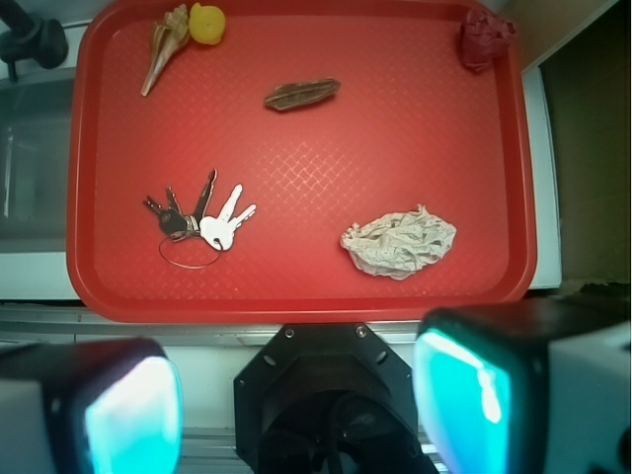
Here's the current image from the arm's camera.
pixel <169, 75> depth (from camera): 29.2 cm.
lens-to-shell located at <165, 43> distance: 28.1 cm.
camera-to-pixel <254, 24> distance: 29.8 cm.
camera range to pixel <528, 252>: 28.0 cm.
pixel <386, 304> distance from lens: 27.8 cm.
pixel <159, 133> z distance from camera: 28.9 cm.
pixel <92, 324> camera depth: 28.1 cm.
